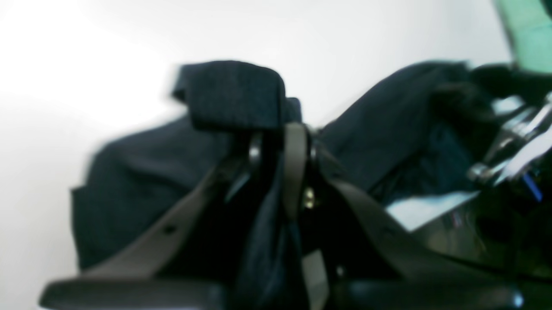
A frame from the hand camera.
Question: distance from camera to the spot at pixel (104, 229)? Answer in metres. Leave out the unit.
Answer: 0.174

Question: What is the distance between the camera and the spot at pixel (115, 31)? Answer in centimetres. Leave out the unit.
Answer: 20.4

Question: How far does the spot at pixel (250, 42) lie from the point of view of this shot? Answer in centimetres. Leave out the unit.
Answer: 24.1

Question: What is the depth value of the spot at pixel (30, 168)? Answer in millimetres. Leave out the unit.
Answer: 177

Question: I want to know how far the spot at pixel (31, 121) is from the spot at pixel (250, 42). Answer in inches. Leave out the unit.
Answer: 7.8

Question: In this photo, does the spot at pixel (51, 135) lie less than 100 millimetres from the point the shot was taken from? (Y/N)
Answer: N

